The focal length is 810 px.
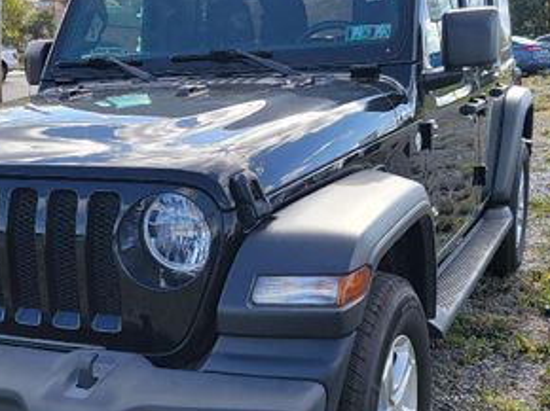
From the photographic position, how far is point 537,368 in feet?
13.9

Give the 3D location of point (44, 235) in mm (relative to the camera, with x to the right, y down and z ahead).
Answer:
(-642, 83, 2208)

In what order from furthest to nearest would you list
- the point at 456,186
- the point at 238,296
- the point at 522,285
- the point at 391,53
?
the point at 522,285
the point at 456,186
the point at 391,53
the point at 238,296

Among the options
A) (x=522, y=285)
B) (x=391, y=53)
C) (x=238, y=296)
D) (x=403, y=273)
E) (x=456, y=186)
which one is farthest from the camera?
(x=522, y=285)

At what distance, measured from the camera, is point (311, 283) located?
2067 millimetres

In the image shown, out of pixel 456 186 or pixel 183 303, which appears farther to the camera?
pixel 456 186

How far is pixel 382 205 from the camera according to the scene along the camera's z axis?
8.01ft

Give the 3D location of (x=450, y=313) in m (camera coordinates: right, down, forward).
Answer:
(0.67, 0.42, 3.26)

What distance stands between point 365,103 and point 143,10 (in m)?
1.28

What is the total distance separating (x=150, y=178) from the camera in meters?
2.15

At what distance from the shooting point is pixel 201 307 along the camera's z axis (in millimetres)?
2137

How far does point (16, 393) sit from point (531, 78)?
24657 millimetres

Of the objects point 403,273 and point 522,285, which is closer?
point 403,273

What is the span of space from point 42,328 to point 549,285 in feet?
13.2

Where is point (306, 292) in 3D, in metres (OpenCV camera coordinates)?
(0.08, 0.22, 2.06)

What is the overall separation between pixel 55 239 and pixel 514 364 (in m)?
2.82

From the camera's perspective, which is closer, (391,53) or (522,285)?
(391,53)

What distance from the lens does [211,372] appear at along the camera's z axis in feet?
6.62

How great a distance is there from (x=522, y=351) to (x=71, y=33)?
2.82 m

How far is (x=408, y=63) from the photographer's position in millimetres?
3410

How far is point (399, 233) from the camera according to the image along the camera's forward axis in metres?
2.49

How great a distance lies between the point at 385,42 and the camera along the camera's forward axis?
344cm

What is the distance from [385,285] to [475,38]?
1319mm
